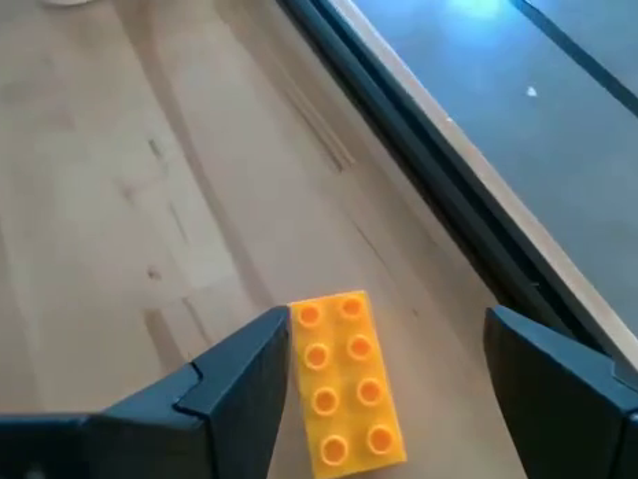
camera range to the yellow-orange studded plastic brick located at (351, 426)	6.0 in.
horizontal and vertical TCP correction for the yellow-orange studded plastic brick	Left: 0.4 in; down: 2.2 in.
